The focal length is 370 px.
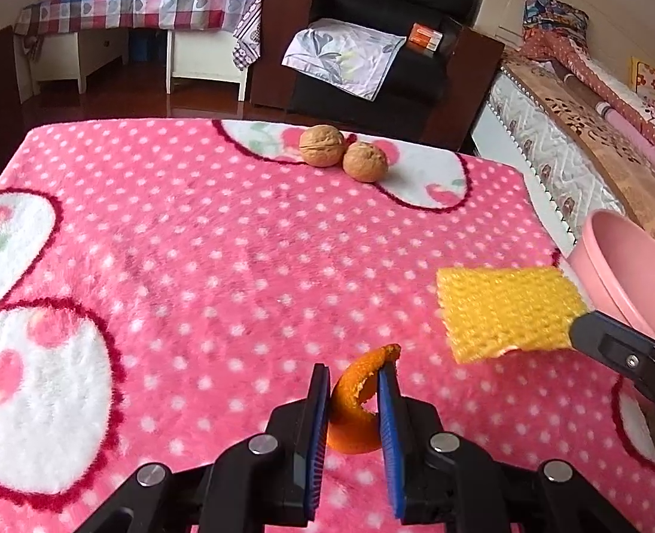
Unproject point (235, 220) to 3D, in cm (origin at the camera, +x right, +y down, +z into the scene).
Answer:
(-6.2, -3.1, 24.4)

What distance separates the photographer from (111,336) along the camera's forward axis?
0.170m

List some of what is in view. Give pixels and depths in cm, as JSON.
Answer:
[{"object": "pink dotted blanket", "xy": [215, 259], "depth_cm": 21.9}]

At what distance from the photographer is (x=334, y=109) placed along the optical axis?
1.367 m

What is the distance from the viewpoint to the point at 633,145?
74.5 cm

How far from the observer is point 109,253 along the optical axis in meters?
0.204

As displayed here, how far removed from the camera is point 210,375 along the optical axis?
0.170m

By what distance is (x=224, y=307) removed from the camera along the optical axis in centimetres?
19.8

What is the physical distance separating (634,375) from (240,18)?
151.7cm

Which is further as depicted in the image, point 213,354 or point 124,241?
point 124,241

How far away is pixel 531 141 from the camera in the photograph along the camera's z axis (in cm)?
93.4

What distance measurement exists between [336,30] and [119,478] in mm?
1482

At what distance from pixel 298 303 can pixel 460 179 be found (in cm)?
21.8

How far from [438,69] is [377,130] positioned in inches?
13.88

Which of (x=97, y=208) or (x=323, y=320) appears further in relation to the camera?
(x=97, y=208)

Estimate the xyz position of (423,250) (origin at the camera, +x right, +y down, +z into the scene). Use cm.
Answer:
(6.9, -1.2, 26.2)

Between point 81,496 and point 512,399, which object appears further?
point 512,399

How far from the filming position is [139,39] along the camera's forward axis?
1.592 meters
